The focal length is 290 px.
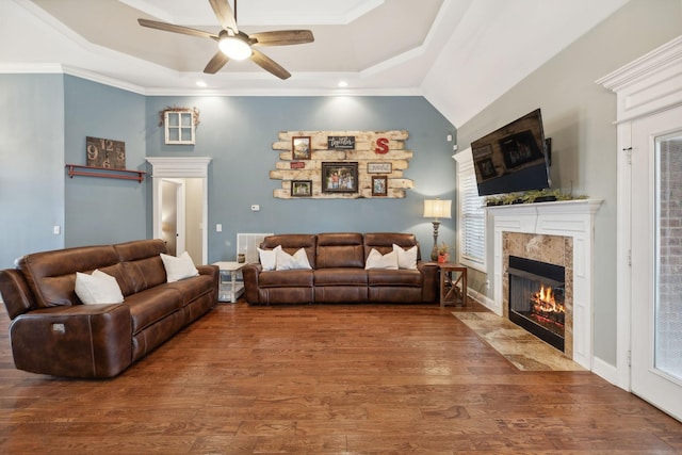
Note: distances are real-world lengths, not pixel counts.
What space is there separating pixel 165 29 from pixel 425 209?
3882 millimetres

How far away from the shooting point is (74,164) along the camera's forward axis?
4250 millimetres

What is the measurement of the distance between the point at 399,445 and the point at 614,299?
6.41ft

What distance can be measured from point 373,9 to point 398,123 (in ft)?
6.42

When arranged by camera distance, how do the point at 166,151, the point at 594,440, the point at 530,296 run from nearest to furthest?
the point at 594,440 < the point at 530,296 < the point at 166,151

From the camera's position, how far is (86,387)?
2.19 meters

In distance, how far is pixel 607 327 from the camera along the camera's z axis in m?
2.26

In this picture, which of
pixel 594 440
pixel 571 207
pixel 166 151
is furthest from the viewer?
pixel 166 151

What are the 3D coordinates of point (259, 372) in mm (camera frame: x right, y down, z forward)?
(-660, 1173, 2375)

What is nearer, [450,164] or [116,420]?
[116,420]

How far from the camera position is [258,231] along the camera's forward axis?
5133mm

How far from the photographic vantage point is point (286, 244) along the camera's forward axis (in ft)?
15.8

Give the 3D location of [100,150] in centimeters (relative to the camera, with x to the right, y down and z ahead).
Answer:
(-370, -118, 451)

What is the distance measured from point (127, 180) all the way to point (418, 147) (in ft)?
16.1

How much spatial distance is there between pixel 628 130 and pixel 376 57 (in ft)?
10.5

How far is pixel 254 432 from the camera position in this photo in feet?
5.63

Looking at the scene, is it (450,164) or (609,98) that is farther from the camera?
(450,164)

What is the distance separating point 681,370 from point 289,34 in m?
3.74

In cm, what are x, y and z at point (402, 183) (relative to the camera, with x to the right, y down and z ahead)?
(106, -75, 507)

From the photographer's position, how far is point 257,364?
2.50 m

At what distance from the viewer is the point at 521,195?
3.19 m

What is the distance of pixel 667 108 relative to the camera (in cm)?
181
